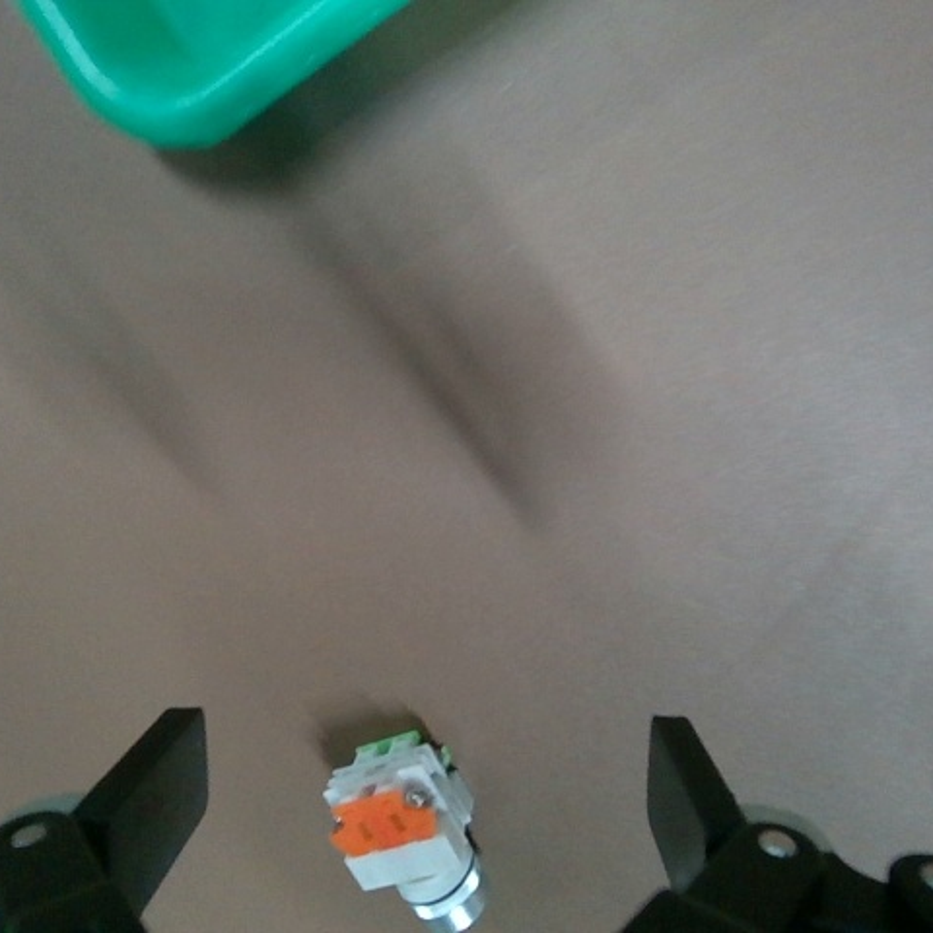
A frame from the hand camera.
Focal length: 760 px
1. How far would my fingertips travel in a straight line to get to the green tray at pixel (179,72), in centimetres? Leave out the unit.
16.6
